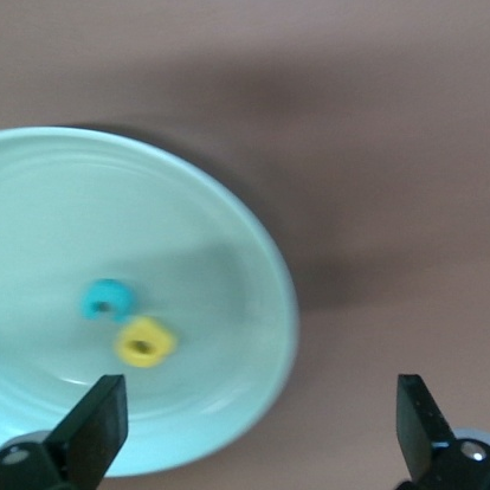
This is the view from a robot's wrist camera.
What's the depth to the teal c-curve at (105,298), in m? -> 0.232 m from the camera.
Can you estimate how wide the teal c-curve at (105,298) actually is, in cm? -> Looks like 2.5 cm.
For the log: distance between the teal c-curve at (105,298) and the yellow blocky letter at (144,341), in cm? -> About 3.3 cm.
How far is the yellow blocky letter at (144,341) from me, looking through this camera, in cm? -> The depth is 24.5 cm.
